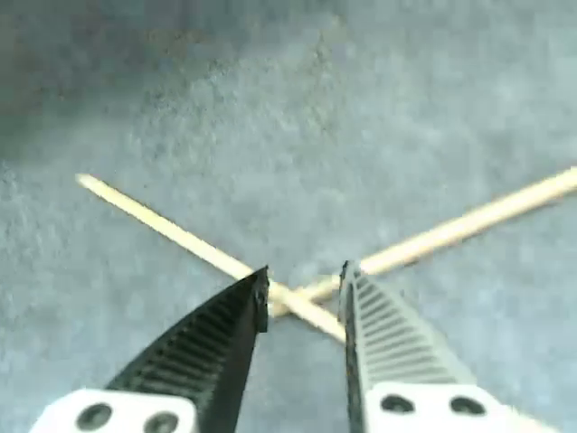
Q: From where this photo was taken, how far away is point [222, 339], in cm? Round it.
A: 10
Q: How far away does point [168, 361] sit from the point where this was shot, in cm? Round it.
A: 9
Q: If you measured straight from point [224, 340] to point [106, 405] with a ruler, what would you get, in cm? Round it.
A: 3
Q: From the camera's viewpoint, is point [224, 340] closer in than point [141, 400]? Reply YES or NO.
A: NO
